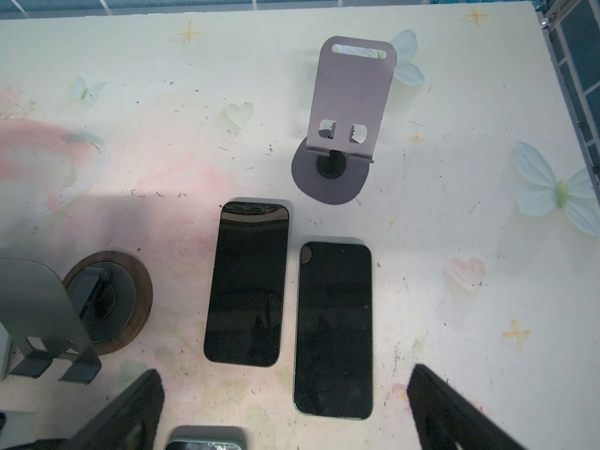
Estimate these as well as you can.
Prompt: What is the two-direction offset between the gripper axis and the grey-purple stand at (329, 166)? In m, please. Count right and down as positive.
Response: +0.054, -0.024

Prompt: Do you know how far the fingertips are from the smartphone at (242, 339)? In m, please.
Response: 0.155

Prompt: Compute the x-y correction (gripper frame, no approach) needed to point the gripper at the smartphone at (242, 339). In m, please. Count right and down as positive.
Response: -0.036, +0.104

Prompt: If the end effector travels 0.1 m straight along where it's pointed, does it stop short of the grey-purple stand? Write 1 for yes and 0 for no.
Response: 1

